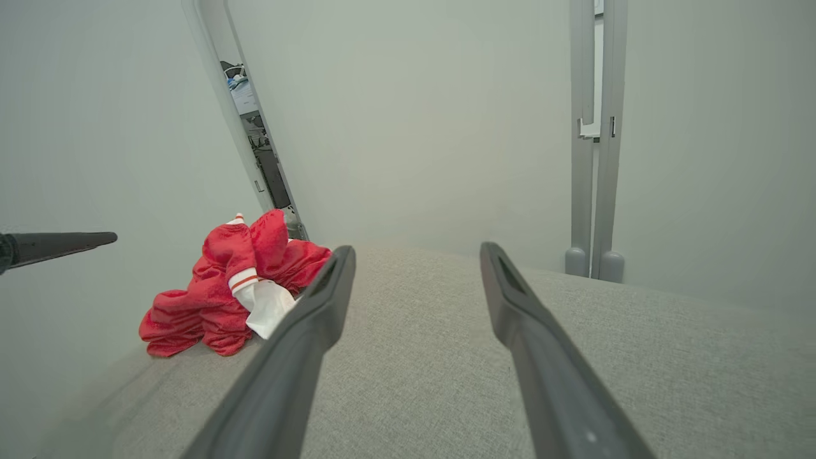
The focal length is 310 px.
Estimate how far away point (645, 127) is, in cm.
51.1
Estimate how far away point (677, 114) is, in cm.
47.8
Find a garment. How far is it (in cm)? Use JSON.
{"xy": [250, 254], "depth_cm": 34.7}
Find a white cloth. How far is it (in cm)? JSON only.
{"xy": [268, 300], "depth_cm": 34.7}
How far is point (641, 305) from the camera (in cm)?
30.9
